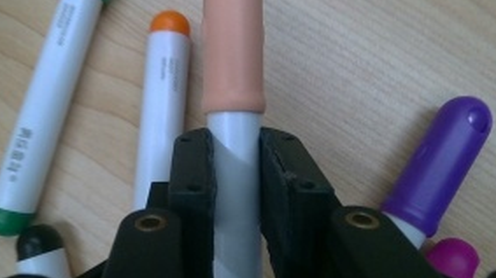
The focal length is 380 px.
**Question:** Guess the length of the purple-capped marker at pixel 440,159. Measure in inches.
**Answer:** 1.8 inches

**Question:** Give me the direct distance from the green-capped marker at pixel 55,88 to the peach cap at pixel 233,28. Measure in inches.
**Answer:** 2.7 inches

**Question:** Which is the closer of the two, the green-capped marker at pixel 55,88 or the peach cap at pixel 233,28?
**Answer:** the peach cap

